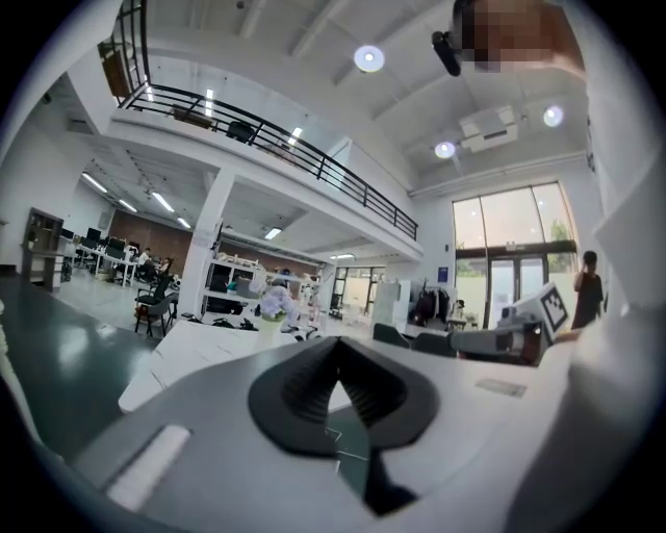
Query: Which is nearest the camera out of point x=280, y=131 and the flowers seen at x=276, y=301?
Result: flowers seen at x=276, y=301
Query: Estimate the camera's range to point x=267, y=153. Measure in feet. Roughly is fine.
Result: 7
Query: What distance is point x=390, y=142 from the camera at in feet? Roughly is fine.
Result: 15
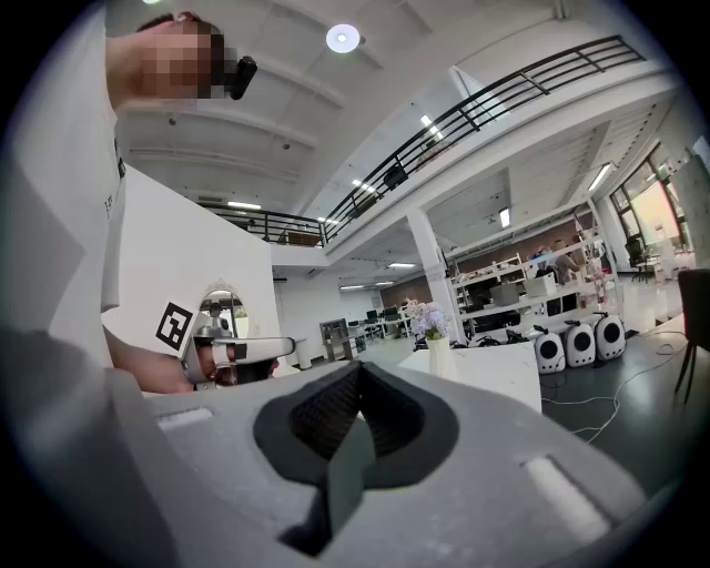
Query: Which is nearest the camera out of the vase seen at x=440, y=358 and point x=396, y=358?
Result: vase seen at x=440, y=358
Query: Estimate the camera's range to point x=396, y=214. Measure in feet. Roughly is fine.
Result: 8
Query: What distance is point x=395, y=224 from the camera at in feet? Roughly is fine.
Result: 9
